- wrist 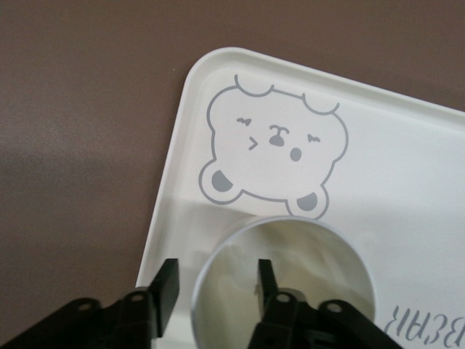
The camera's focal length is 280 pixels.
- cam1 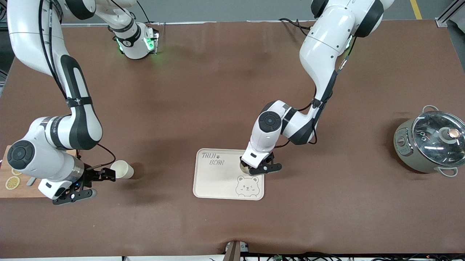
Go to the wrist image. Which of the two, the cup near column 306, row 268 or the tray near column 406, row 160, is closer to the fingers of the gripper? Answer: The cup
